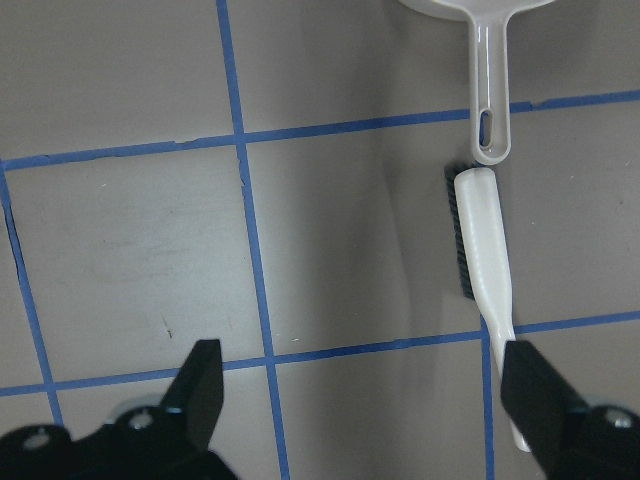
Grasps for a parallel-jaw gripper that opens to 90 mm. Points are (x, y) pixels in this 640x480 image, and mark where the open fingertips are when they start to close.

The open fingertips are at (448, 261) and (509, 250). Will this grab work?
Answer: Yes

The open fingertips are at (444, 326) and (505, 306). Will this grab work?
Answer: No

